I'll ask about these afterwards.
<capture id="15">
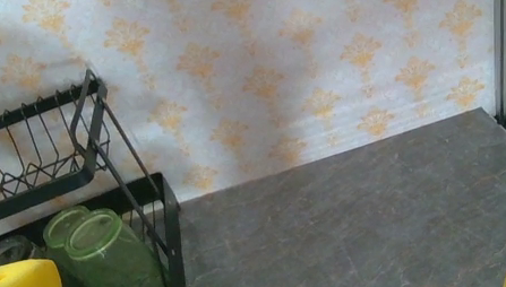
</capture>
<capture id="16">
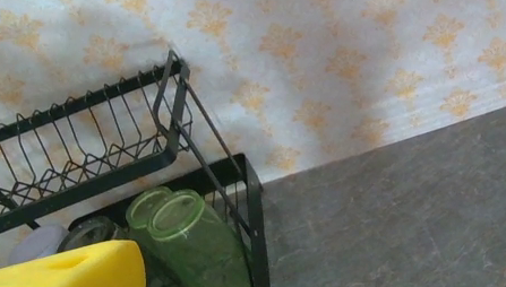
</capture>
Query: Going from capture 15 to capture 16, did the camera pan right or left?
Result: left
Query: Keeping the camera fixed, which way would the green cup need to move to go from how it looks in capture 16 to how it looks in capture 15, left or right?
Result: left
